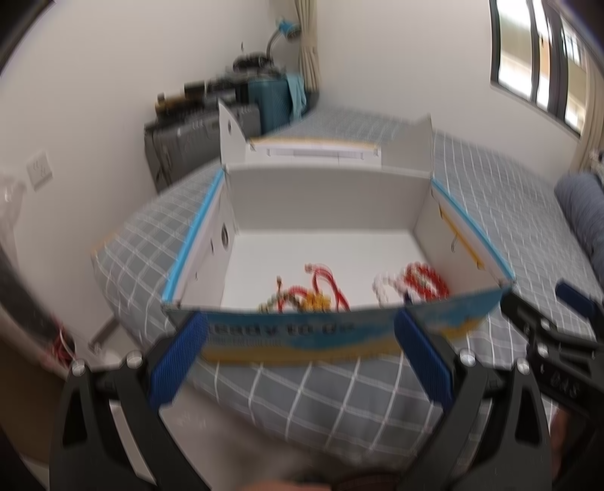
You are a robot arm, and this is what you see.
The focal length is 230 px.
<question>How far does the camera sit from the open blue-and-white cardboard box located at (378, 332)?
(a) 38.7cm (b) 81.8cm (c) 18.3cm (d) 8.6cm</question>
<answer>c</answer>
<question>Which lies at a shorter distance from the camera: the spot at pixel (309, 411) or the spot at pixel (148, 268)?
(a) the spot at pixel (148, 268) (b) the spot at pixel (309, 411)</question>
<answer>b</answer>
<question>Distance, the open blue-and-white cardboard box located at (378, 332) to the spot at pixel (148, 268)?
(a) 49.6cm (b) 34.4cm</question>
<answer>b</answer>
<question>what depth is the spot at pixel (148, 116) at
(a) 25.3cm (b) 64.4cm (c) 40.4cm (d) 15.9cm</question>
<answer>b</answer>
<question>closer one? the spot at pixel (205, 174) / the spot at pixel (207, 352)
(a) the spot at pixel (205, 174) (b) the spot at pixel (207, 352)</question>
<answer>b</answer>
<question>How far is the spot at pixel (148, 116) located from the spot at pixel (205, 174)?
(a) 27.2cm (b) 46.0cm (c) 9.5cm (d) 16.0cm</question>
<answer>b</answer>
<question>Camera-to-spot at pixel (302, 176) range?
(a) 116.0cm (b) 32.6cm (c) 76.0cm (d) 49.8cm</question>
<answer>b</answer>
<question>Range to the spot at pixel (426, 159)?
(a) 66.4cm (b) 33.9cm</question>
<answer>b</answer>
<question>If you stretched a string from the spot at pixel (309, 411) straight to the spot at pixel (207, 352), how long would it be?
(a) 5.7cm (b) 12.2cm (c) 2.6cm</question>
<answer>b</answer>
